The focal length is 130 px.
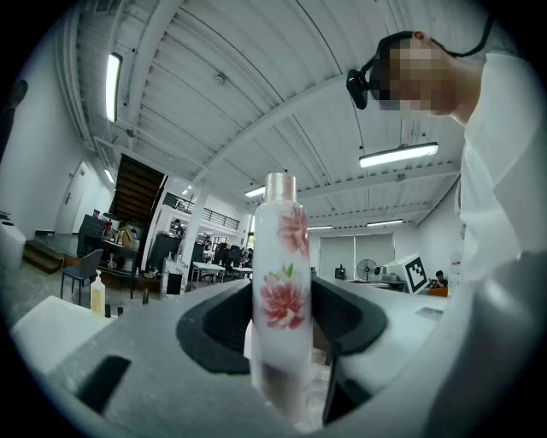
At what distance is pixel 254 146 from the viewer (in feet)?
6.63

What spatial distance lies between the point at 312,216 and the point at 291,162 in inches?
120.24

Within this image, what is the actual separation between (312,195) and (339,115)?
1831 mm

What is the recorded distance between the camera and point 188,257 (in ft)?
8.71

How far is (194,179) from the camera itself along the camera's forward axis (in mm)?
2835

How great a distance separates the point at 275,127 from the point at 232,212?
5.40 m

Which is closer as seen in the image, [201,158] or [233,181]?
[201,158]

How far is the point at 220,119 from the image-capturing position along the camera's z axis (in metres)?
1.53

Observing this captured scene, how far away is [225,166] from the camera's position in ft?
8.51

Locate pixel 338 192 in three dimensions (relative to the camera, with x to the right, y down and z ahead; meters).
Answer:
(1.374, -0.548, 2.602)

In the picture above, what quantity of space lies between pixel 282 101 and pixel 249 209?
3401mm

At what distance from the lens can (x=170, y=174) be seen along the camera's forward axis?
2551 millimetres

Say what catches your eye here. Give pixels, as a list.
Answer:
- bottle (281,295)

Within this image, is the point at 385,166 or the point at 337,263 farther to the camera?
the point at 337,263

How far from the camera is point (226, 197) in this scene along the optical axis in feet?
12.43

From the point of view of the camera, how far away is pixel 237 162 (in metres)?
2.45

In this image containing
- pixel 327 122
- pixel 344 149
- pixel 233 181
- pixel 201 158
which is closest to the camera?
pixel 327 122

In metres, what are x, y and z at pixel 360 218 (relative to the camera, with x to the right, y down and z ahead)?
(2.859, 0.042, 3.895)
